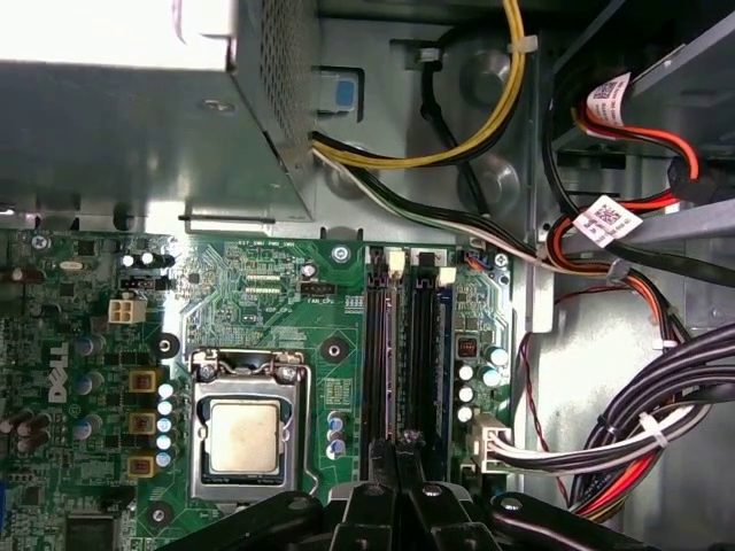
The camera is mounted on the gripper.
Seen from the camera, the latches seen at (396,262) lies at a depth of 7.8 in.
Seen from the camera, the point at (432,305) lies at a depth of 7.7 in.
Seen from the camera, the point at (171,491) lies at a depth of 7.9 in.
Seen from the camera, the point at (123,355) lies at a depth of 7.9 in.
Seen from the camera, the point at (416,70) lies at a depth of 8.6 in.
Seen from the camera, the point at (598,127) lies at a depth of 6.2 in.
